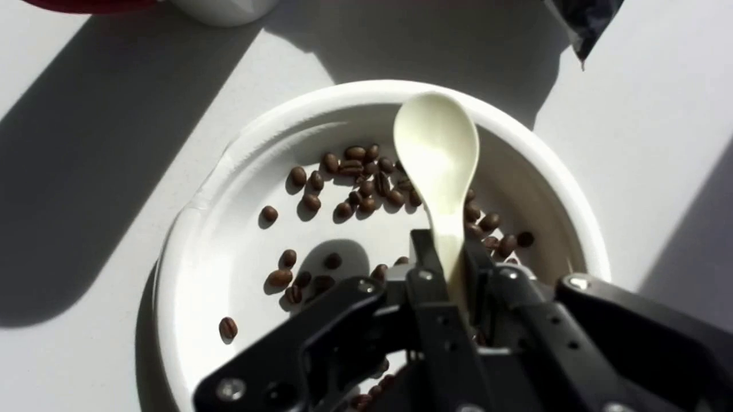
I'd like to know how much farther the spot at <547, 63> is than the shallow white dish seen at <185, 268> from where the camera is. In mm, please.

33 mm

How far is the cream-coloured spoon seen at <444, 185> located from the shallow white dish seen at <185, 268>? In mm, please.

127 mm

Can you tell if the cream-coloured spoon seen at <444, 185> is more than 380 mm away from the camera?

no

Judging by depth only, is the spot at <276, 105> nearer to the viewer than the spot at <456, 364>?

no

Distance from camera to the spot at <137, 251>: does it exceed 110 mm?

yes

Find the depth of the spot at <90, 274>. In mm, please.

210 mm

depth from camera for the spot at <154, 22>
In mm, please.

219 mm

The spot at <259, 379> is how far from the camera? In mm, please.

87 mm

